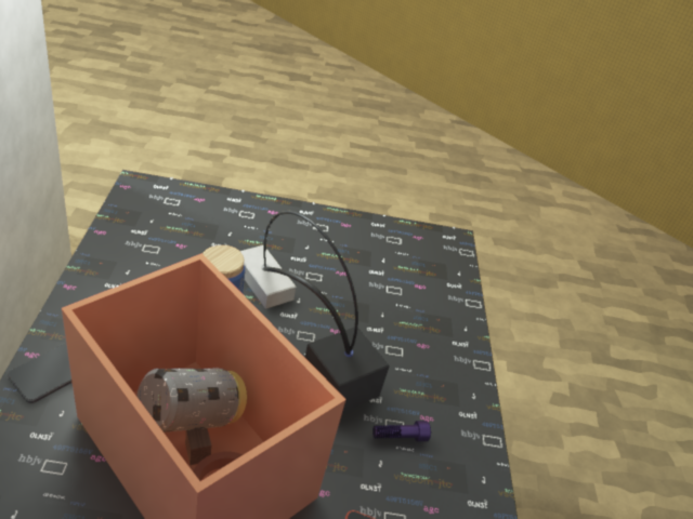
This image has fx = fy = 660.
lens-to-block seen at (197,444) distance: 887 millimetres.
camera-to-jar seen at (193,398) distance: 829 millimetres.
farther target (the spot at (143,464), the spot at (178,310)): The spot at (178,310).
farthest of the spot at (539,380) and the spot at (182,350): The spot at (539,380).
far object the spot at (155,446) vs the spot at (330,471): The spot at (330,471).
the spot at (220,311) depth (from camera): 914 millimetres.
